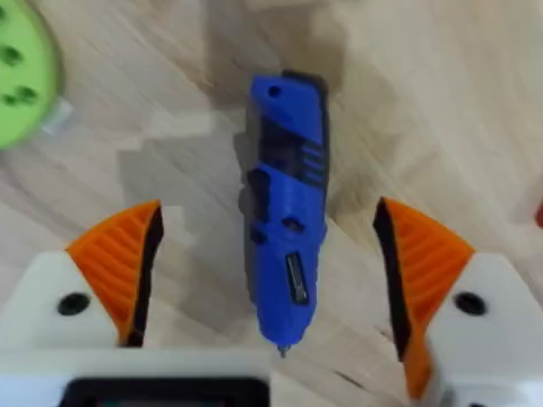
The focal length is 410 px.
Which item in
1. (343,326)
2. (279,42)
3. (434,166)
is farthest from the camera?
(343,326)

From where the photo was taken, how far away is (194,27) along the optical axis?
0.222 meters

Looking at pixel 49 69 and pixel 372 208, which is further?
pixel 372 208

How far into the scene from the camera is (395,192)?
12.18 inches

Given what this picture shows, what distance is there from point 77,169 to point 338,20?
17.9 centimetres

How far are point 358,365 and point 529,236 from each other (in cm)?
19.4

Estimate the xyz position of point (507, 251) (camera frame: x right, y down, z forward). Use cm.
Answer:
(20.6, 4.2, 36.6)

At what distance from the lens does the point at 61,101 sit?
228 millimetres

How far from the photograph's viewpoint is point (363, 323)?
1.233 feet

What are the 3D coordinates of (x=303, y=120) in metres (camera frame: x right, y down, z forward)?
(0.016, -0.042, 0.210)

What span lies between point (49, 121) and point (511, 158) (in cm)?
31.9

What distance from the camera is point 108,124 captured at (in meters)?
0.241

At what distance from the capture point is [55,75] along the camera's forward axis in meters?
0.212

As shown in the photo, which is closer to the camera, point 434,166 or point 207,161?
point 207,161

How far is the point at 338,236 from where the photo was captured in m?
0.320

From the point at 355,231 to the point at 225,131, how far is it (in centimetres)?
13.1

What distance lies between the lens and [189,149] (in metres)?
0.259
